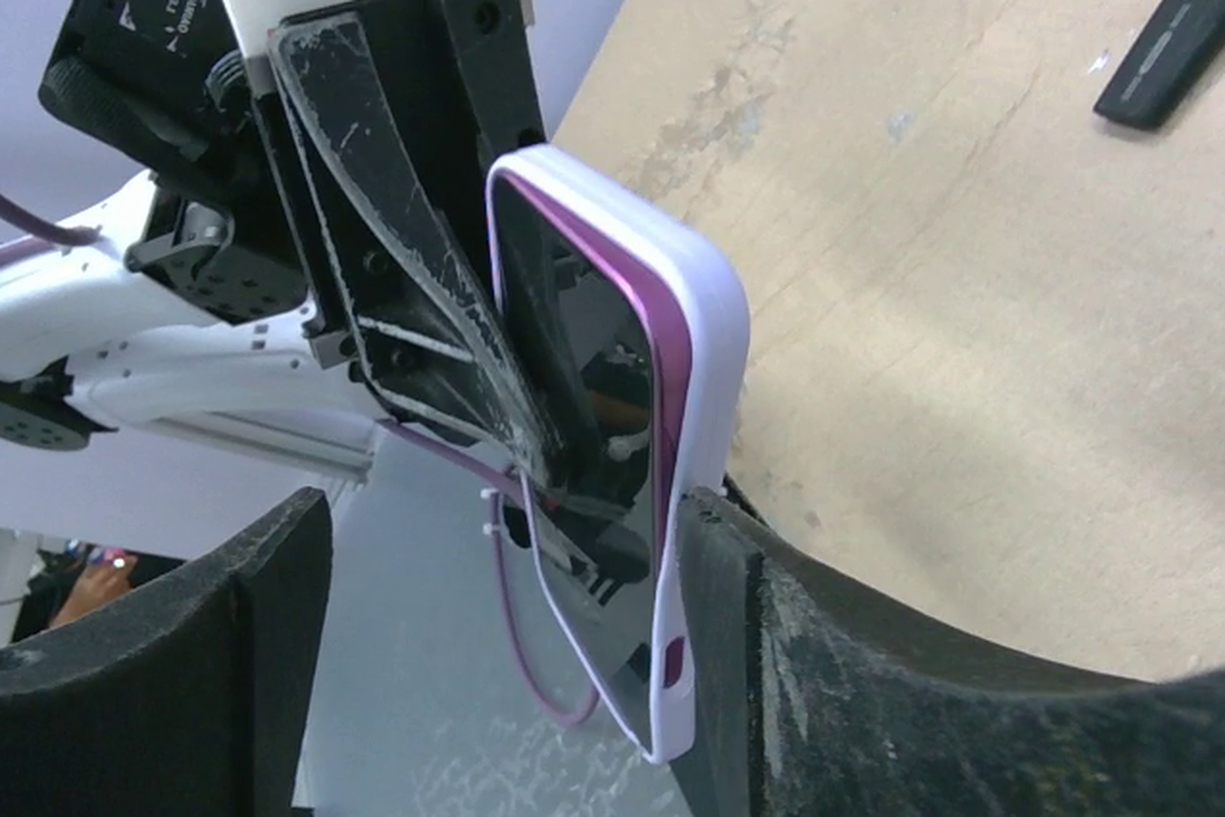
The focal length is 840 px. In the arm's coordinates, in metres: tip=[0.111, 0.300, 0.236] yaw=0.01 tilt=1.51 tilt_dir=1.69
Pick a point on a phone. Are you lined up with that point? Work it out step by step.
Phone: pixel (631, 333)
Going straight down, the gripper lands at: (1143, 673)
Error right in the picture: about 0.031 m, after correcting for the viewing angle (in raw pixels, the point is left of the landing spot)
Error up in the picture: about 0.021 m
Picture right, in the arm's axes = (cos(yaw), sin(yaw)) = (cos(0.01), sin(0.01)) = (1.000, 0.010)
Picture up, in the arm's axes = (-sin(yaw), cos(yaw)) = (-0.010, 1.000)
Move = error right * picture right + error up * picture up = 0.031 * (1.000, 0.010) + 0.021 * (-0.010, 1.000) = (0.031, 0.021) m
Goal = tip + move = (0.111, 0.300) + (0.031, 0.021) = (0.142, 0.321) m
Length of the move = sqrt(0.031^2 + 0.021^2) = 0.037 m
Lined up (within 0.02 m)? 0.037 >= 0.02, so no
